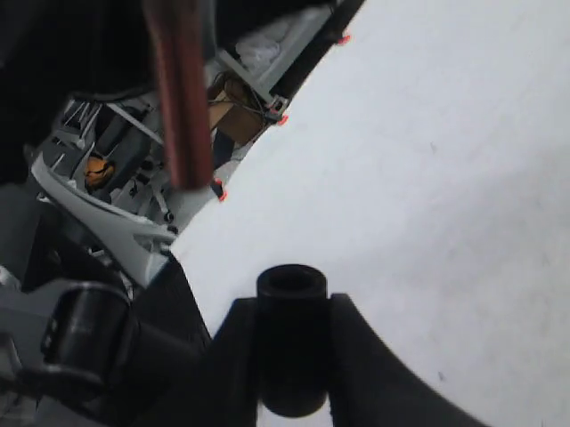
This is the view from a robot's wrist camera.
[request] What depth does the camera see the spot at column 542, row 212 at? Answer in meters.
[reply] Close to 0.328 meters.
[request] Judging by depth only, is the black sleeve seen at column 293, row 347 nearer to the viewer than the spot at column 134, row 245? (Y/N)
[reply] Y
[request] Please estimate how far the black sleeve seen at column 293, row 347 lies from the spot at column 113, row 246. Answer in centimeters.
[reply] Straight line: 103.0 centimeters.
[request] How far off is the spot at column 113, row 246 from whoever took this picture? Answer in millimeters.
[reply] It's about 1042 millimeters away.
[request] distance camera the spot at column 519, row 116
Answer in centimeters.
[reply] Estimated at 39.0 centimeters.
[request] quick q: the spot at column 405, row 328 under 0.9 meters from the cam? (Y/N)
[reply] Y
